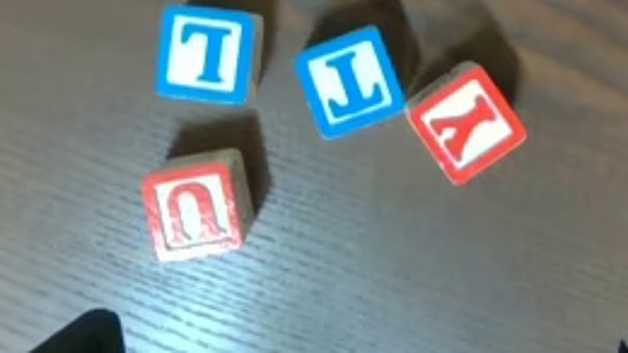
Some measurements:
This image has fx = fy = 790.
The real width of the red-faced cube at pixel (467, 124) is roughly 30 mm.
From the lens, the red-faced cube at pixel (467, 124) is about 262 mm away.
